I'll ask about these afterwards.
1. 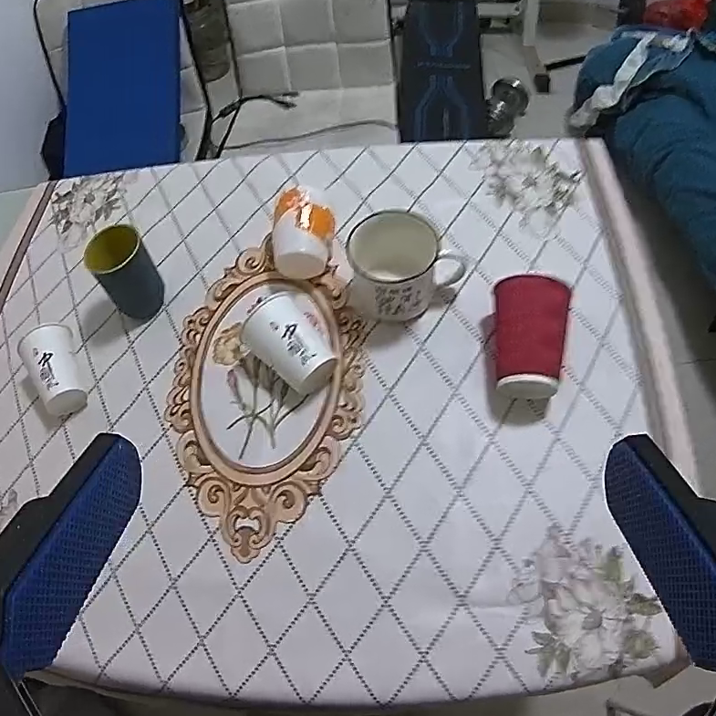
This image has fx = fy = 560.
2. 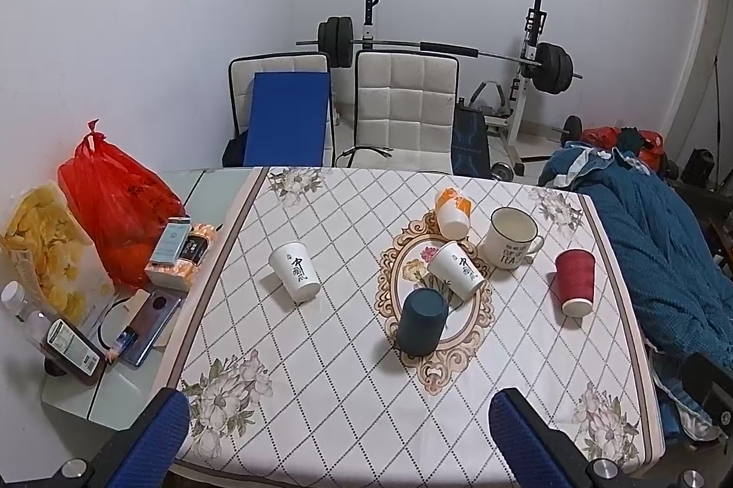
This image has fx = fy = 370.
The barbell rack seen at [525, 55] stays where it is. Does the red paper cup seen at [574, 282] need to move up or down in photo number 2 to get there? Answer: up
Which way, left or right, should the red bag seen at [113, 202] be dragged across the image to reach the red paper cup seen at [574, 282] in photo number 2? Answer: right
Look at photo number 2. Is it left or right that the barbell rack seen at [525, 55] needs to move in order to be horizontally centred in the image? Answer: left
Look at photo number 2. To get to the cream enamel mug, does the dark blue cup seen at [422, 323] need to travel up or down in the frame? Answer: up
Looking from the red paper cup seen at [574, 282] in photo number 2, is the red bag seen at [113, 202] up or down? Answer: up
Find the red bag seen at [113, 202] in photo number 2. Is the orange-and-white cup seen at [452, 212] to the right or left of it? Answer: right
